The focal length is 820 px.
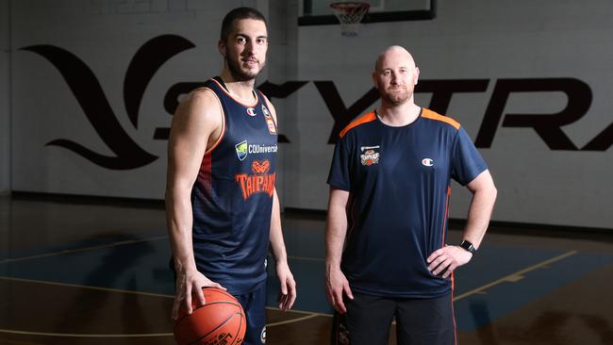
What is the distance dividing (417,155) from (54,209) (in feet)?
35.2

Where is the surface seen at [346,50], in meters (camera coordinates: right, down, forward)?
(0.60, -1.83, 12.31)

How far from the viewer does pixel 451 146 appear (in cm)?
310

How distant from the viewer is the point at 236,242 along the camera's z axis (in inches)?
118

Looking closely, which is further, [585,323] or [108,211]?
[108,211]

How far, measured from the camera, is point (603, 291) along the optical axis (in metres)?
6.94

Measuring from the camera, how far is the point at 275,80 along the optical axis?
12594 mm

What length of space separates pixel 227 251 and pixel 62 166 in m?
12.3

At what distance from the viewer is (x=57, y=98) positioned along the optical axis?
48.1ft

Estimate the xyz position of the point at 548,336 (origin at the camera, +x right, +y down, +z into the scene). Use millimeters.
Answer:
(1595, 1079, 5410)

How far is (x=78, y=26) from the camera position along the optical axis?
1439cm

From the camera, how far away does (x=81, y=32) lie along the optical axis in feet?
47.2

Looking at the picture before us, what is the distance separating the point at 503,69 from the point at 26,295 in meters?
7.27

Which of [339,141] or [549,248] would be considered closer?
[339,141]

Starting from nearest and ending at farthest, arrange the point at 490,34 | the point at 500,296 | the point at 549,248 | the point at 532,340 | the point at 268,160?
1. the point at 268,160
2. the point at 532,340
3. the point at 500,296
4. the point at 549,248
5. the point at 490,34

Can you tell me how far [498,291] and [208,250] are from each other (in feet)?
14.5

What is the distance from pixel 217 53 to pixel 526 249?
5.95 meters

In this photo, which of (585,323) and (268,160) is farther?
(585,323)

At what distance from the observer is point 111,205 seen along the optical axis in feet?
44.7

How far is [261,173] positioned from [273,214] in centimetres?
27

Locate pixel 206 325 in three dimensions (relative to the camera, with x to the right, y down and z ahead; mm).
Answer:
(-335, 510, 2732)

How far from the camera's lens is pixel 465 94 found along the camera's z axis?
37.8ft

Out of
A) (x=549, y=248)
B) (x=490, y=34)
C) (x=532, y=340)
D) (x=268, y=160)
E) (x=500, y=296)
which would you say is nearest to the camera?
(x=268, y=160)
